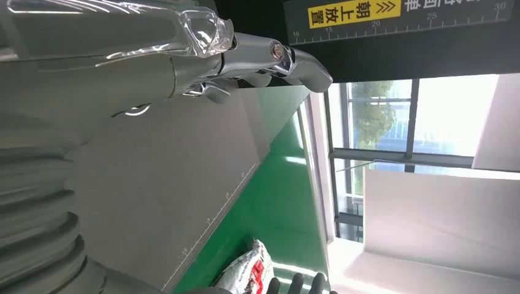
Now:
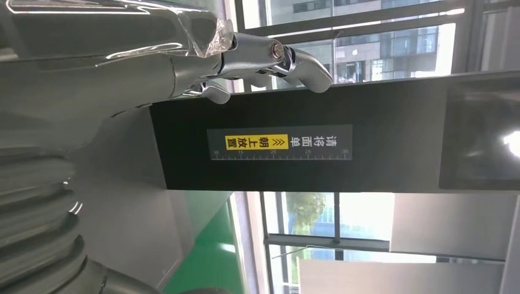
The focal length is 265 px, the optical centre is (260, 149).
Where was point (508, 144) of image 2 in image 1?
out of view
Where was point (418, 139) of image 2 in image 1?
out of view
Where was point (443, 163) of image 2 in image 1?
out of view
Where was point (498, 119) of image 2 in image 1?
out of view
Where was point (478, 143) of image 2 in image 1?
out of view
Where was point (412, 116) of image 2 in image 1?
out of view
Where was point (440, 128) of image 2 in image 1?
out of view
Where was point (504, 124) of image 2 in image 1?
out of view
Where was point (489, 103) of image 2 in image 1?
out of view
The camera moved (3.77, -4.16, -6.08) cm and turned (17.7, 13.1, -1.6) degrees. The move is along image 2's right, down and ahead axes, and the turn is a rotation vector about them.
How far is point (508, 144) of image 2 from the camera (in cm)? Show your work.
Match in image 1: out of view, so can't triangulate
Depth ≈ 31.9 cm
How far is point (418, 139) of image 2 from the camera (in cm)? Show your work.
Match in image 1: out of view, so can't triangulate
Depth ≈ 33.4 cm
